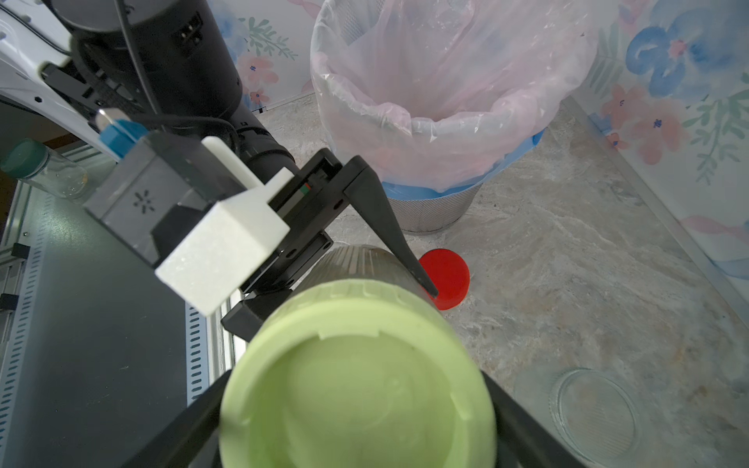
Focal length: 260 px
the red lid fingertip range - 25.9 centimeters
